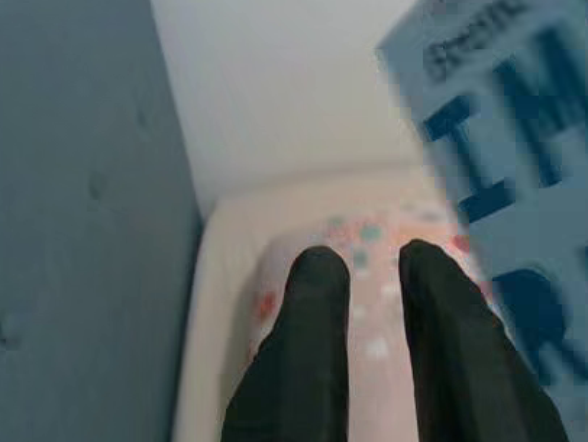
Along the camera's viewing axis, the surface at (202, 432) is 60.5 centimetres out.
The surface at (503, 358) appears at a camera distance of 6.8 centimetres.
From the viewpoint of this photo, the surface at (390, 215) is 67.0 centimetres away.
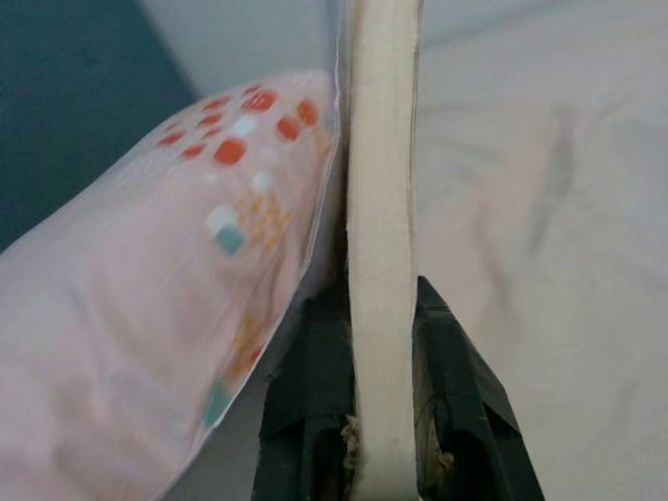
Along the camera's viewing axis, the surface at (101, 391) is 22.8 centimetres out.
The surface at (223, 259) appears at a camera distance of 33.6 centimetres.
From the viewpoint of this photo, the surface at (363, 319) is 6.7 centimetres away.
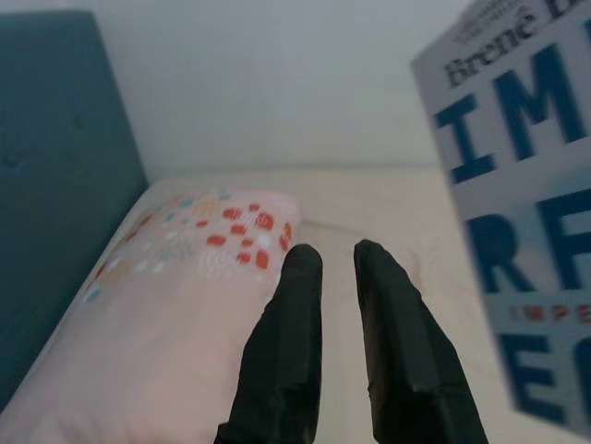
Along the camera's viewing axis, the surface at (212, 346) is 44.8 centimetres out.
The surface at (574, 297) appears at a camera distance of 14.8 centimetres.
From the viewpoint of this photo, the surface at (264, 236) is 63.7 centimetres away.
